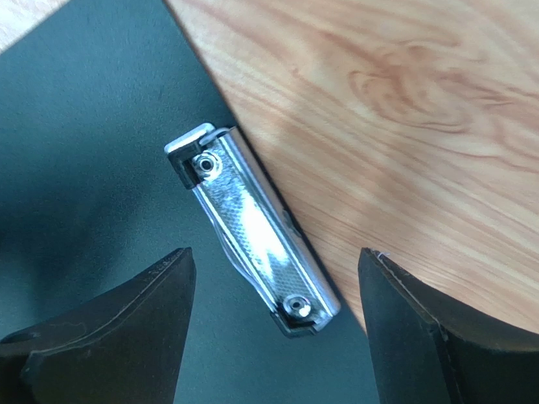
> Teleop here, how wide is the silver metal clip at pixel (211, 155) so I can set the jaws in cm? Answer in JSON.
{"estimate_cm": 3}
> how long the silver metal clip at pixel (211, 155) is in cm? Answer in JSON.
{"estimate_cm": 10}
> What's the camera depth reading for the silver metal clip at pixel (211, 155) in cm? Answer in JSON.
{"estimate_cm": 16}
